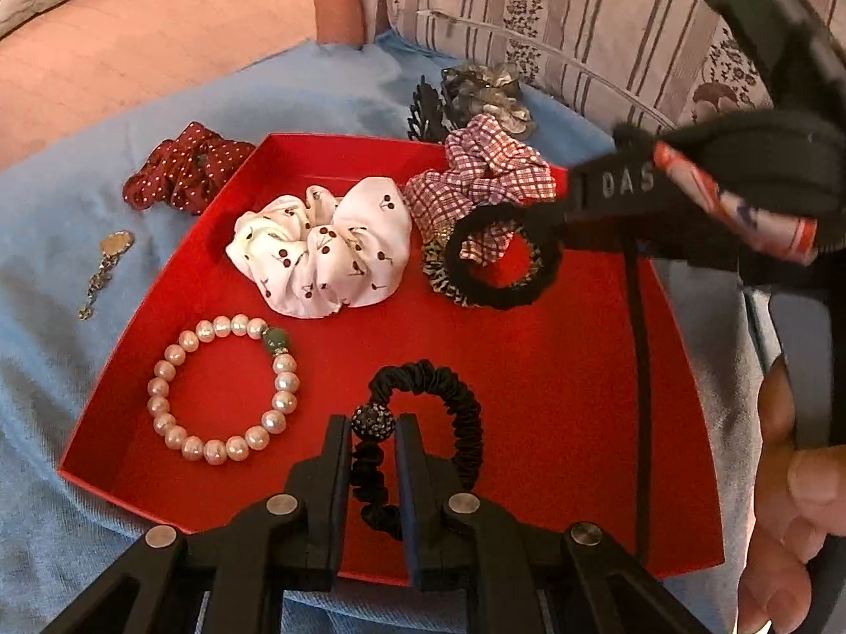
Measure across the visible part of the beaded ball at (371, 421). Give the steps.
Actual size ≈ 1.3 cm
Edge pixels: (362, 405), (383, 440)
Size in pixels = √((383 − 362)² + (440 − 405)²) = 41 px
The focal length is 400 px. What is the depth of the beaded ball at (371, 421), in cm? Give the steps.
Depth = focal length × actual size ÷ size in pixels = 400 × 1.3 ÷ 41 = 12.7 cm
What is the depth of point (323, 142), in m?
0.242
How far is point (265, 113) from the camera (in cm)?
33.6
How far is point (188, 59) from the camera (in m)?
0.403
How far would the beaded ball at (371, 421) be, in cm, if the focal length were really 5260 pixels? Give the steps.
Depth = focal length × actual size ÷ size in pixels = 5260 × 1.3 ÷ 41 = 166.8 cm
